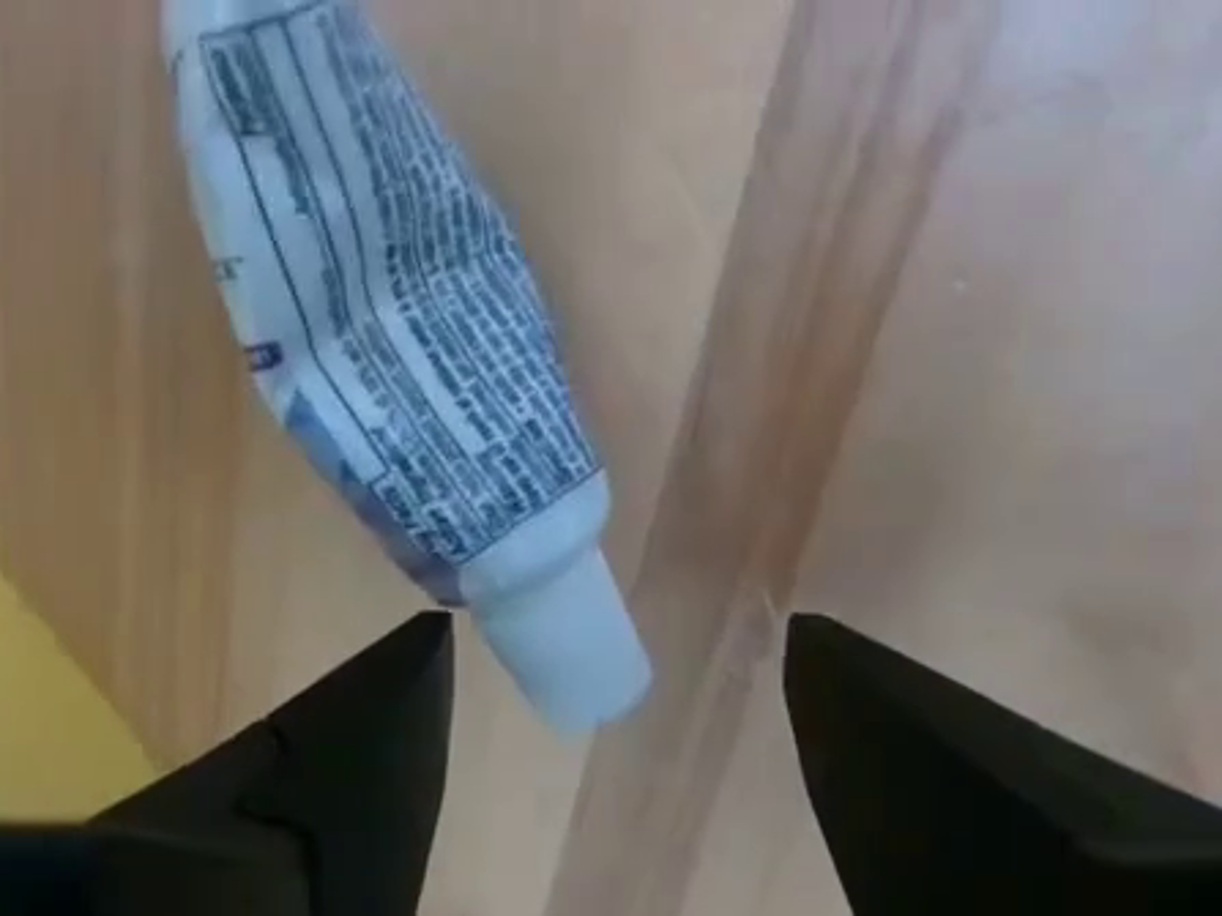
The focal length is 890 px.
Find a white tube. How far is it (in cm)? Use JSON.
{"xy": [392, 326], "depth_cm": 9.0}
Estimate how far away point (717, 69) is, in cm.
9.4
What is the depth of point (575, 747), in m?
0.131
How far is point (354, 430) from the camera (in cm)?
9.0
